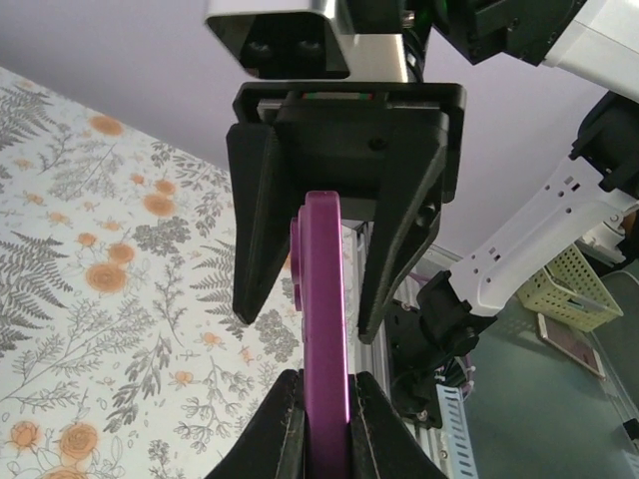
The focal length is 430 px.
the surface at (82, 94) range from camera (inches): 28
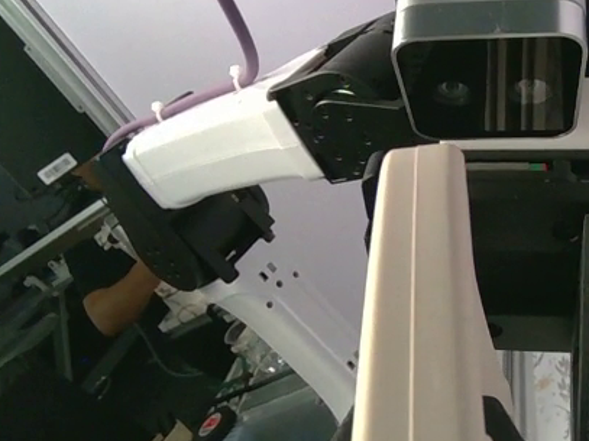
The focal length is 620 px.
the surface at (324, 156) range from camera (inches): 12
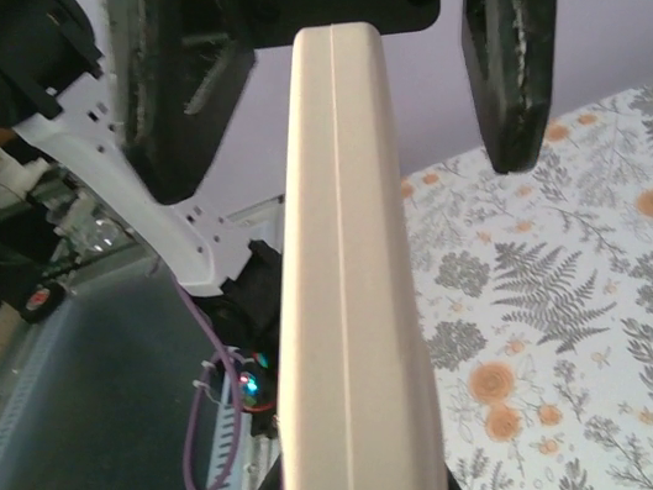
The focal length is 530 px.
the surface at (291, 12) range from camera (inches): 6
